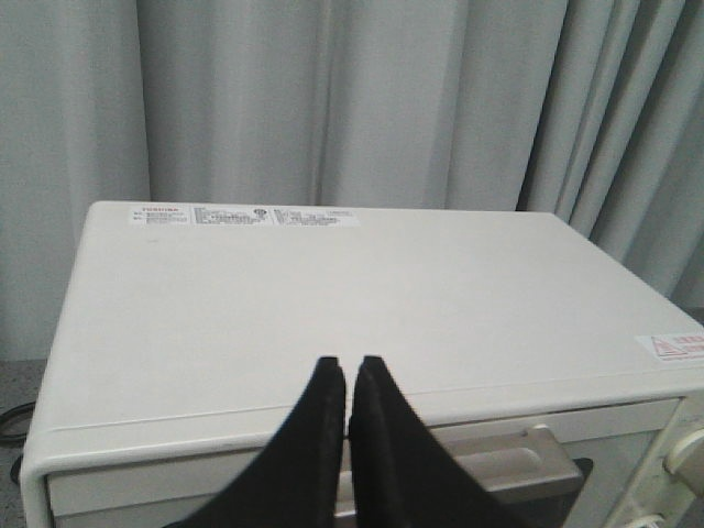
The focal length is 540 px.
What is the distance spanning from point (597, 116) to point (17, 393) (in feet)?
2.01

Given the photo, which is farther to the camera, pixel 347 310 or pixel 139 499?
pixel 347 310

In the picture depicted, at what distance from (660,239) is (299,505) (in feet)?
2.53

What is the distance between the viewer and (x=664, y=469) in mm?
302

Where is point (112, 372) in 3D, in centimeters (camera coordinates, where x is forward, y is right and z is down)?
(21.9, -9.6, 5.2)

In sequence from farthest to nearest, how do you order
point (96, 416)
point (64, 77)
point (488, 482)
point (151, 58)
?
point (151, 58) > point (64, 77) > point (488, 482) > point (96, 416)

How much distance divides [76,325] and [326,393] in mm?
188

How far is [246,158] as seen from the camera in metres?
0.46

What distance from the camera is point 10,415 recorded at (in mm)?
424

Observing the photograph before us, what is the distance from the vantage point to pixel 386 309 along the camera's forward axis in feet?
0.96

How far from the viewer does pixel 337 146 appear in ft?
1.62

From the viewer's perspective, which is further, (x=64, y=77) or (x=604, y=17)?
(x=604, y=17)

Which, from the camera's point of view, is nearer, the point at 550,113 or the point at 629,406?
the point at 629,406

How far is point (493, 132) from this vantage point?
1.838 ft

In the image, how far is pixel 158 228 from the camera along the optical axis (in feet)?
1.08

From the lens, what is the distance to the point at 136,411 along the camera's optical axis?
20.3cm

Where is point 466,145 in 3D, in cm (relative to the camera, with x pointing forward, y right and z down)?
(56.1, 11.8, -9.9)

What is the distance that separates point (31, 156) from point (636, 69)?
0.57 meters

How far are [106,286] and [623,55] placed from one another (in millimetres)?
536

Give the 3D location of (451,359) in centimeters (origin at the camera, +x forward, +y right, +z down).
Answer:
(26.5, 4.8, 5.7)

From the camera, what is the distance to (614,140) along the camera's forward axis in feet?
2.00

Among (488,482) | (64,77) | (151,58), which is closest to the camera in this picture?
(488,482)

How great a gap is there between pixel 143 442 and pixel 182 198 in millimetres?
322
